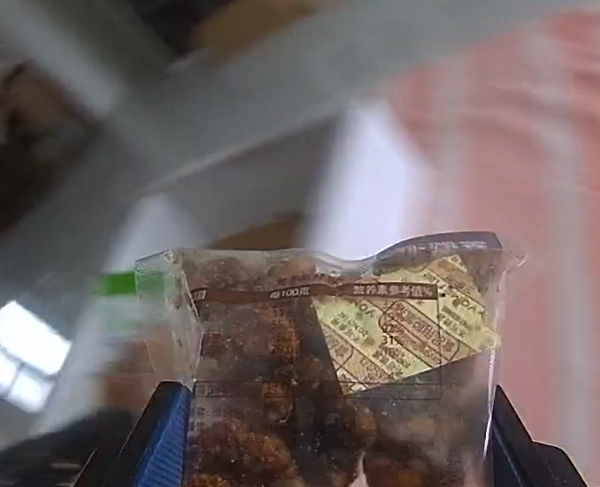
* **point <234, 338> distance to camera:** 0.119 m
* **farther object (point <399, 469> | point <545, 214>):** point <545, 214>
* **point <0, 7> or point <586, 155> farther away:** point <0, 7>
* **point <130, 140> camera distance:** 3.400 m
